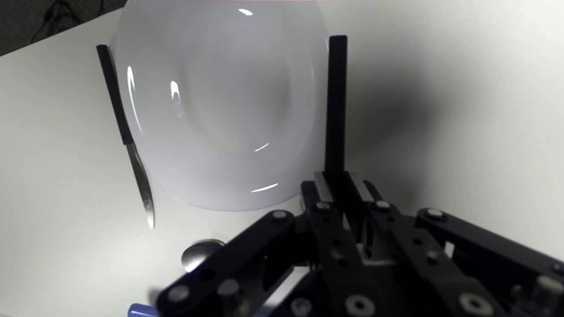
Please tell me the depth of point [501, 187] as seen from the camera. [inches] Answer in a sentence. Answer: Point [501, 187] appears at a camera distance of 8.4 inches.
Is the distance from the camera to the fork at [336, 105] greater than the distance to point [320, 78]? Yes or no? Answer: no
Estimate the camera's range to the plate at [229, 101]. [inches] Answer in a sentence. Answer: The depth of the plate at [229, 101] is 11.3 inches.
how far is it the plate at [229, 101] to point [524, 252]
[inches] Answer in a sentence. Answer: Taking depth into account, the plate at [229, 101] and point [524, 252] are 9.6 inches apart.
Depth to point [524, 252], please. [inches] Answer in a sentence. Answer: The distance between the lens and point [524, 252] is 3.8 inches.
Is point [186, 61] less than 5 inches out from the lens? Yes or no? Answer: no
